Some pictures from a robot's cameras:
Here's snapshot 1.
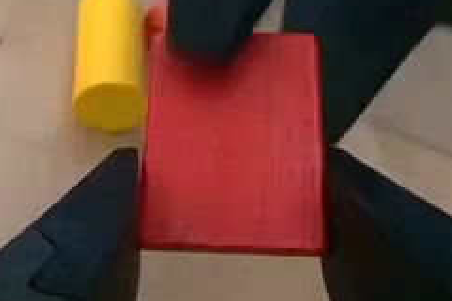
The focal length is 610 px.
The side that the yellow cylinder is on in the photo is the left.
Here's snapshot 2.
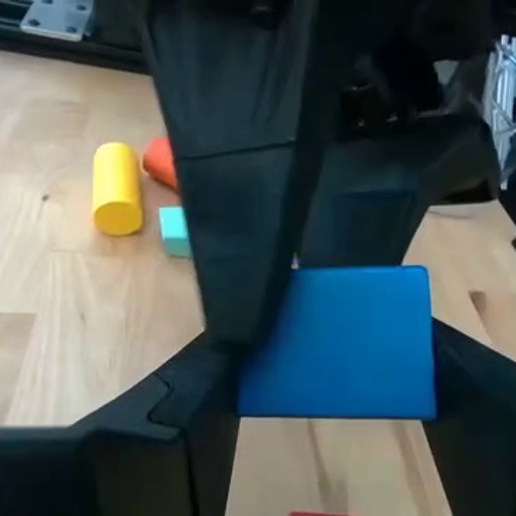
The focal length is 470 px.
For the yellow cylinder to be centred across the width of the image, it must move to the right.
